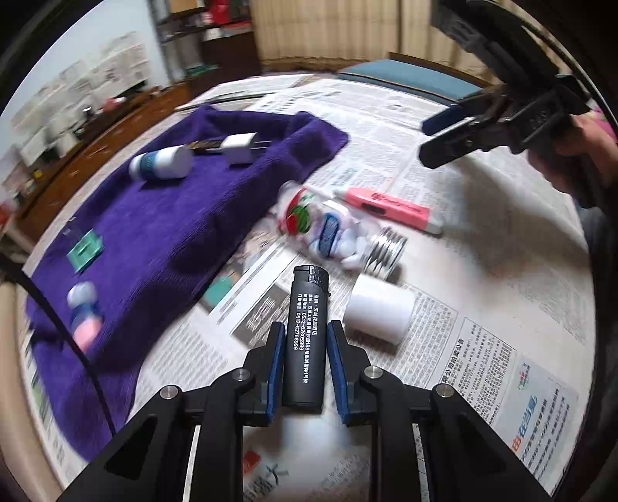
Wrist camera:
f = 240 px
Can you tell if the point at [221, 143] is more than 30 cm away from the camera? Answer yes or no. no
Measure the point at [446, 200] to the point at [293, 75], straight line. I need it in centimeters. 51.0 cm
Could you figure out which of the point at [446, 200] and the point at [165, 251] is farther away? the point at [446, 200]
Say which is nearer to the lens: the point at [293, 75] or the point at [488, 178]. the point at [488, 178]
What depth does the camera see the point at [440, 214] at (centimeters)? 15.3 cm
